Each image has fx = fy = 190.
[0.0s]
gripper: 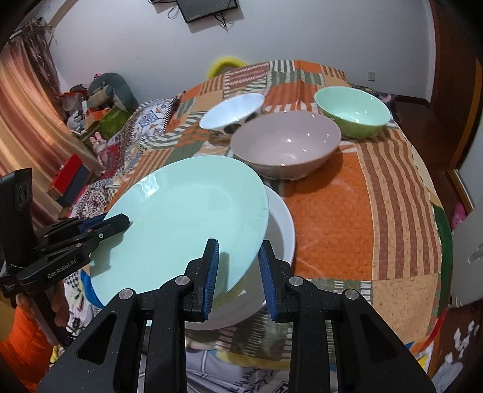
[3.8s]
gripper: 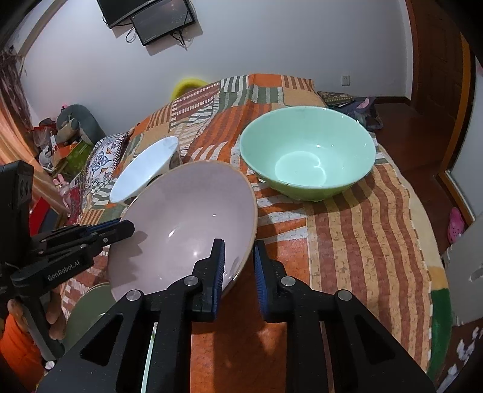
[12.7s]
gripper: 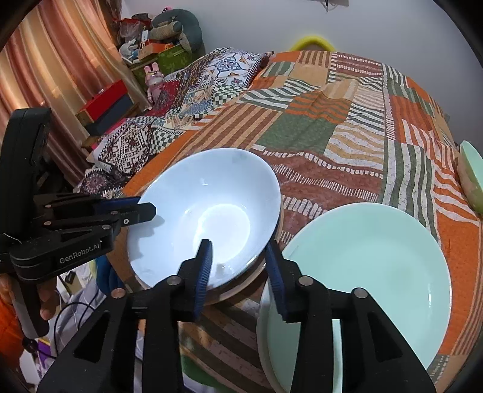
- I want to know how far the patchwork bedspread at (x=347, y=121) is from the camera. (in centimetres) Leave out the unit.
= 25.1
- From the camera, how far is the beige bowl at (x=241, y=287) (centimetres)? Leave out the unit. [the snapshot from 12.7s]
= 11.8
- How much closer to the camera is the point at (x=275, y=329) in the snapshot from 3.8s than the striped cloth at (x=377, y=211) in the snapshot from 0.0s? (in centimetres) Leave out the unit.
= 6.2
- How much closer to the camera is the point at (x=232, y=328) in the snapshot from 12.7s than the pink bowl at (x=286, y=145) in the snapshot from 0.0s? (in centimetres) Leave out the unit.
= 16.6
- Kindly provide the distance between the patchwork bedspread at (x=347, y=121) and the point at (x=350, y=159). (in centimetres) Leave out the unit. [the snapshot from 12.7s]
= 9.9
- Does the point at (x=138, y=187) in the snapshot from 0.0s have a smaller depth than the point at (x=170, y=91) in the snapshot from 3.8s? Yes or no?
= Yes
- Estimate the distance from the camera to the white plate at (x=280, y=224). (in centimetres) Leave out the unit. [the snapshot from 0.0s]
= 18.9
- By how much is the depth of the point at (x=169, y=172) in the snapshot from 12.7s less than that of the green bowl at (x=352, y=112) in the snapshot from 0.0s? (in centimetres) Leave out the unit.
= 9.0
